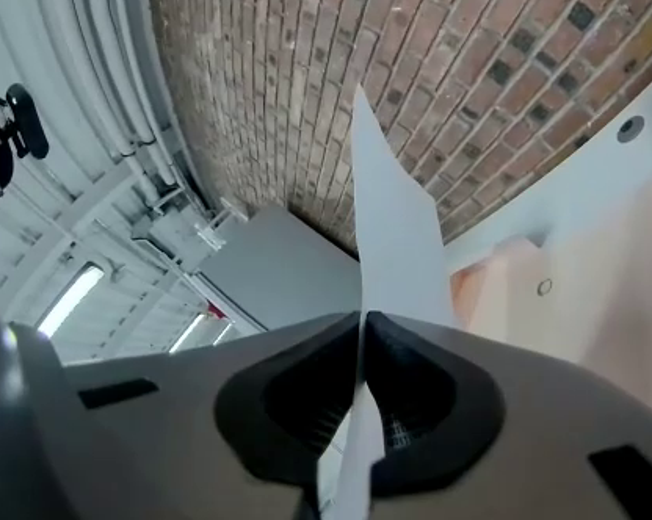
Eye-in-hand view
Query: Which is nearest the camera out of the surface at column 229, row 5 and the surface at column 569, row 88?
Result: the surface at column 569, row 88
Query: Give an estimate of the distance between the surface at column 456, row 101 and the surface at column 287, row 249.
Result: 928 mm
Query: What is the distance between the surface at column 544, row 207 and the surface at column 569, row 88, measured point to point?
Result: 243 mm
